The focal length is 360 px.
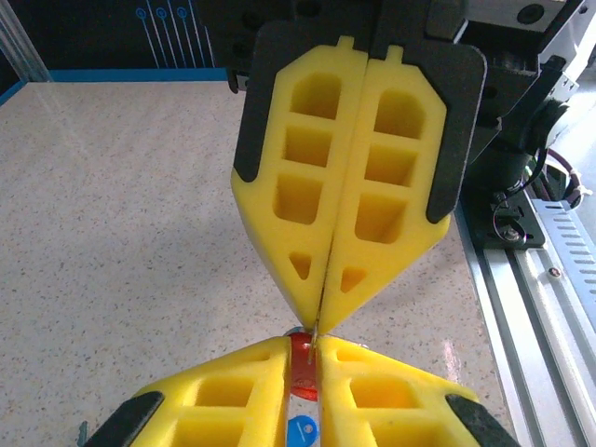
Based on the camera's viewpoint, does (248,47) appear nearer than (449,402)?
No

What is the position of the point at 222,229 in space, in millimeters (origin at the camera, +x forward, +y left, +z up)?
(402, 84, -7)

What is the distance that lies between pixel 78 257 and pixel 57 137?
25.9 centimetres

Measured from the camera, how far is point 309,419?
0.27 meters

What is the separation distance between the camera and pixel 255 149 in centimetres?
8.3

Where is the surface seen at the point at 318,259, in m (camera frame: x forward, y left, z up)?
(0.081, -0.004, -0.008)

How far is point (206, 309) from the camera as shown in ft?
1.11

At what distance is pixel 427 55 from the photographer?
8.1 cm

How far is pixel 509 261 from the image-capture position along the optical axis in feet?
1.18

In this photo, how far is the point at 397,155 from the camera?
0.08 m

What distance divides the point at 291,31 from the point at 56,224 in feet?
1.44

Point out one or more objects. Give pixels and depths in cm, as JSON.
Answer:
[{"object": "red-headed key", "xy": [300, 368], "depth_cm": 9.8}]

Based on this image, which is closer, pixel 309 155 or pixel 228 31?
pixel 309 155

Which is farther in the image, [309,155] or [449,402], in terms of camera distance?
[309,155]

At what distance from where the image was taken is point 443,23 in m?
0.08

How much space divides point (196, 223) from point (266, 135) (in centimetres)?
34.5

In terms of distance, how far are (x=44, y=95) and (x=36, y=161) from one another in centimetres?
20.1

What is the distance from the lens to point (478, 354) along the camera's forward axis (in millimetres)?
297
